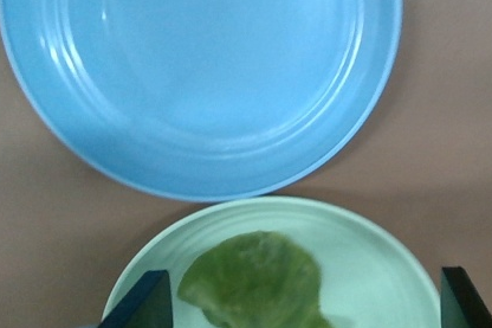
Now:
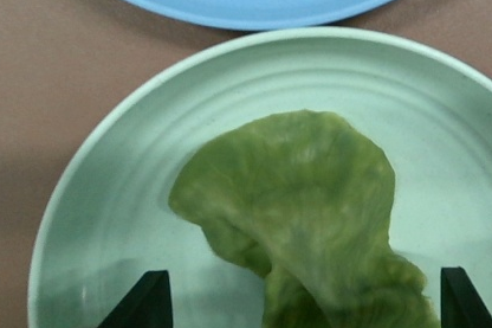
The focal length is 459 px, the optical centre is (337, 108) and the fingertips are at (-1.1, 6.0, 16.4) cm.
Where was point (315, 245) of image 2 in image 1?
[264, 325]
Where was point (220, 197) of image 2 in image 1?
[206, 297]
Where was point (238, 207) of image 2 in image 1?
[216, 304]
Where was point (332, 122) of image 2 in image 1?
[277, 239]
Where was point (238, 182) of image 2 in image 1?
[217, 287]
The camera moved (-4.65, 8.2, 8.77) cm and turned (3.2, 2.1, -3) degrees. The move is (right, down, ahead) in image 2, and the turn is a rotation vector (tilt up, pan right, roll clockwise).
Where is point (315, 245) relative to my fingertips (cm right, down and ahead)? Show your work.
Same point in image 1: (264, 325)
Lens distortion: small
With the camera's turn undone = (264, 325) rotated by (-3.2, -2.1, 3) degrees = (232, 354)
Shift in y = 354 - 245 = 109 px
Pixels from centre = 354 - 108 = 246 px
Depth = (focal length * move down - pixels from centre * move ahead) / shift = (459 * 8.2 - 246 * 8.77) / 109 = (3763.8 - 2157.42) / 109 = 1606.38 / 109 = 14.7 cm
Right of the camera = (x - centre x) * depth / focal length = (315 - 337) * 14.7 / 459 = -0.7 cm
Down from the camera = (y - centre y) * depth / focal length = (245 - 108) * 14.7 / 459 = 4.4 cm
From the fingertips = (right, down, depth) - fingertips = (-0.7, 4.4, 14.7) - (-1.1, 6.0, 16.4) = (0.4, -1.6, -1.7) cm
If I closed now, would that point be between the fingertips? maybe
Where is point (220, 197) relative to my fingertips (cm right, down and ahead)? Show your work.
Same point in image 1: (206, 297)
Lens distortion: small
With the camera's turn undone = (206, 297) rotated by (-3.2, -2.1, 3) degrees = (173, 322)
Shift in y = 322 - 197 = 125 px
Pixels from centre = 322 - 108 = 214 px
Depth = (focal length * move down - pixels from centre * move ahead) / shift = (459 * 8.2 - 214 * 8.77) / 125 = (3763.8 - 1876.78) / 125 = 1887.02 / 125 = 15.1 cm
Right of the camera = (x - centre x) * depth / focal length = (220 - 337) * 15.1 / 459 = -3.8 cm
Down from the camera = (y - centre y) * depth / focal length = (197 - 108) * 15.1 / 459 = 2.9 cm
From the fingertips = (right, down, depth) - fingertips = (-3.8, 2.9, 15.1) - (-1.1, 6.0, 16.4) = (-2.7, -3.1, -1.3) cm
If I closed now, would that point be between the fingertips? no
